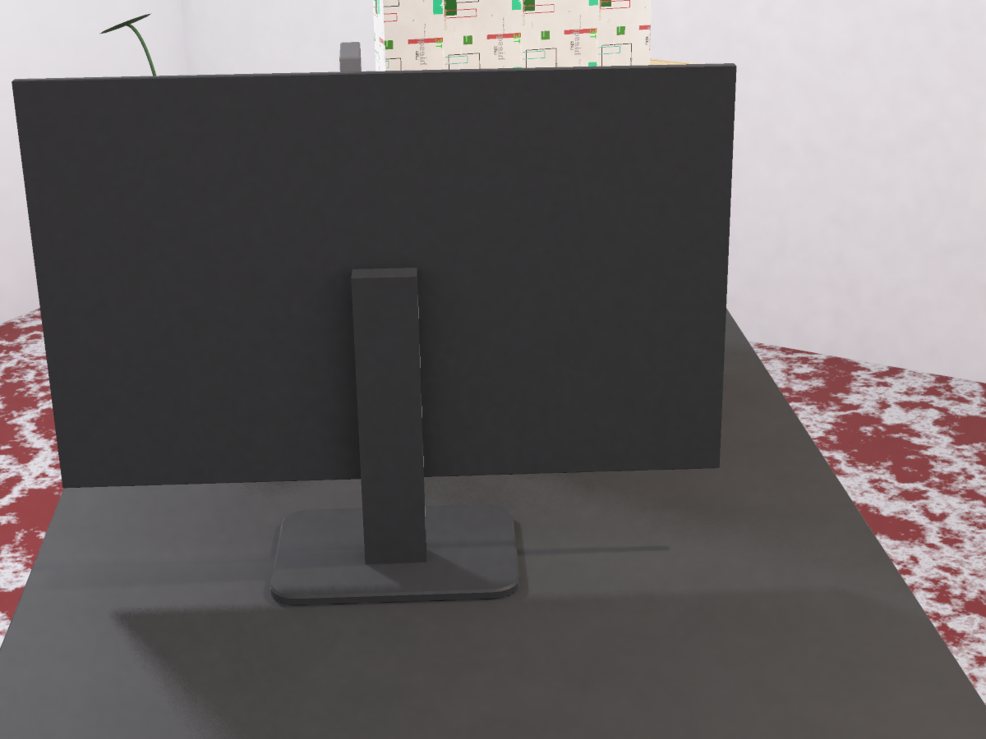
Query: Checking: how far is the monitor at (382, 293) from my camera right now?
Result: Roughly 1.33 meters.
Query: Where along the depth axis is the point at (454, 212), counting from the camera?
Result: It's 1.33 meters away.
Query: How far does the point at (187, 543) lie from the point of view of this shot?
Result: Maybe 1.49 meters.
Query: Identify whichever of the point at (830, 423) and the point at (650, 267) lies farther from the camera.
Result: I'd go with the point at (830, 423).
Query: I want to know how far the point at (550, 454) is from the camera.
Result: About 1.42 meters from the camera.
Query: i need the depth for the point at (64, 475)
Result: About 1.41 meters.
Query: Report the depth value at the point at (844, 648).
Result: 1.30 meters from the camera.
